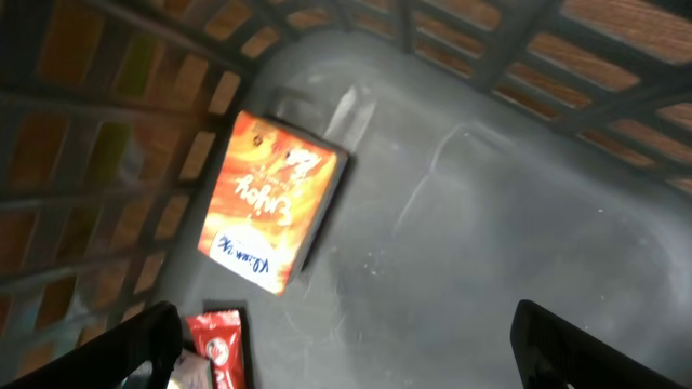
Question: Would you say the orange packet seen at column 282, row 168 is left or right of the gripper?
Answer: left

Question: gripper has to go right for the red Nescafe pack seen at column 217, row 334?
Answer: No.

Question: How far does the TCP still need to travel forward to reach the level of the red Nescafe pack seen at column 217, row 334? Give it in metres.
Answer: Roughly 0.076 metres.

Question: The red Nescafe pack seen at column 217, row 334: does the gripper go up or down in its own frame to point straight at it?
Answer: It's down.

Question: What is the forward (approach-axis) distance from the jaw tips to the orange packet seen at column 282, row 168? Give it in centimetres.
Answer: 7.9 centimetres or so.

